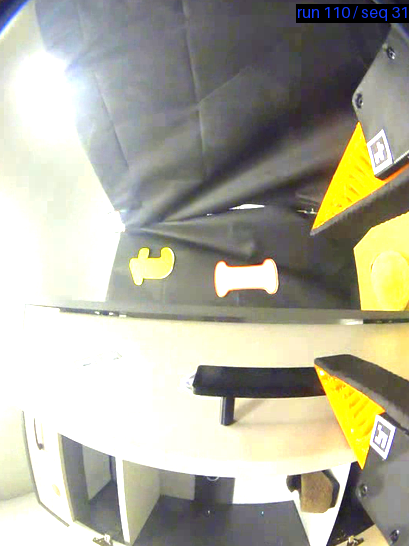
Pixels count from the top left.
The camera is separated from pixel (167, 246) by 142.9cm.
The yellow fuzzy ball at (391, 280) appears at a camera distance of 50.0cm.
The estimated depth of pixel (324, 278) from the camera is 116.0cm.
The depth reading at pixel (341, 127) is 67.3cm.
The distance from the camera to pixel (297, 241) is 121.3cm.
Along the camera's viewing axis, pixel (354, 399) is 8.4cm out.
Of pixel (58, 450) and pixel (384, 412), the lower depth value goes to pixel (384, 412).
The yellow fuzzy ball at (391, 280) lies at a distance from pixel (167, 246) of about 125.4cm.
